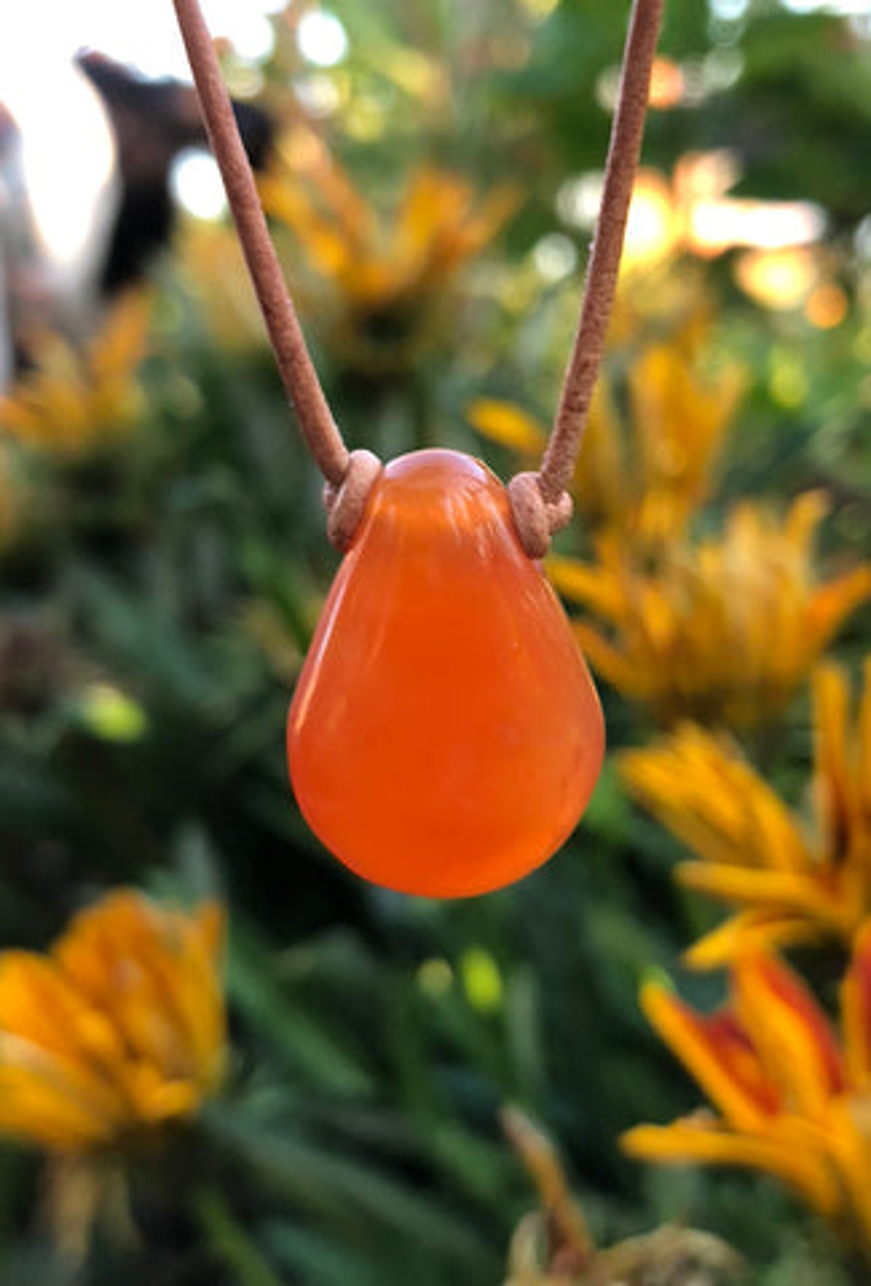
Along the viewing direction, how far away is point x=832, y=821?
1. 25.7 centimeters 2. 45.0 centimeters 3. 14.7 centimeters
3. 14.7 centimeters

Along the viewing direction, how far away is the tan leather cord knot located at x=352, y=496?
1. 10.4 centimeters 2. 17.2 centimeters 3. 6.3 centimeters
1. 10.4 centimeters

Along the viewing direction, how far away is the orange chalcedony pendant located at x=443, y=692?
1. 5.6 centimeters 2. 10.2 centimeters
2. 10.2 centimeters

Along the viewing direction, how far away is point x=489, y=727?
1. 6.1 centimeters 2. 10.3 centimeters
2. 10.3 centimeters

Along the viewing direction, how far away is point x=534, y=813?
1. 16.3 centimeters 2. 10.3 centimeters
2. 10.3 centimeters

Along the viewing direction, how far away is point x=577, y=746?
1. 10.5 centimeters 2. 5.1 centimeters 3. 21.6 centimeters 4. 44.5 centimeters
1. 10.5 centimeters

